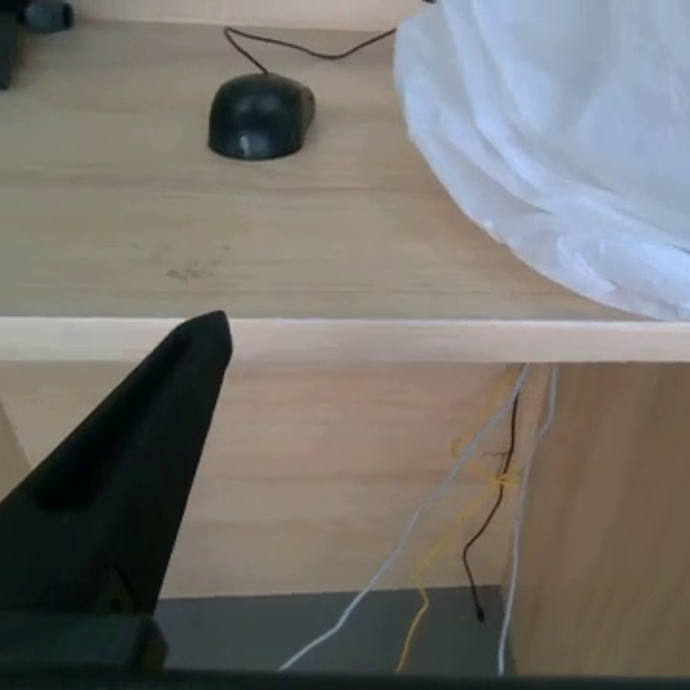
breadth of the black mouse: 0.05 m
